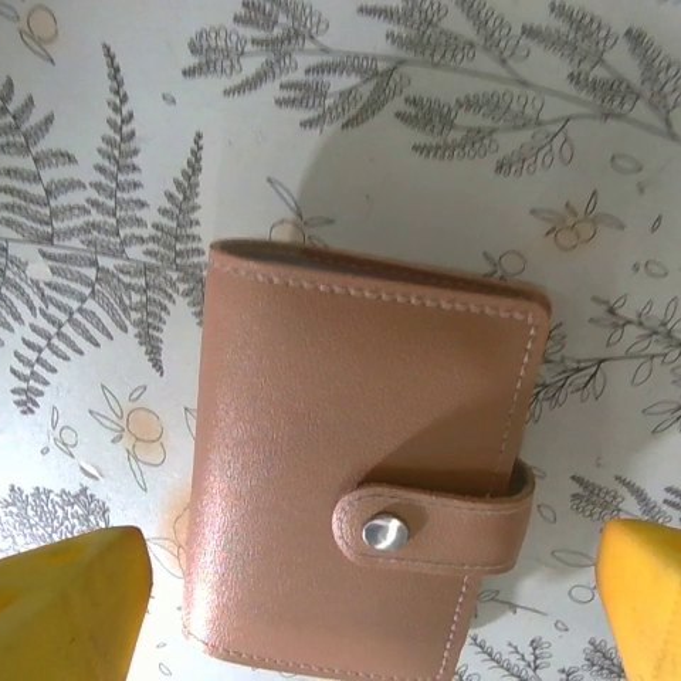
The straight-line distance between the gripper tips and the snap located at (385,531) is 2.5 centimetres.
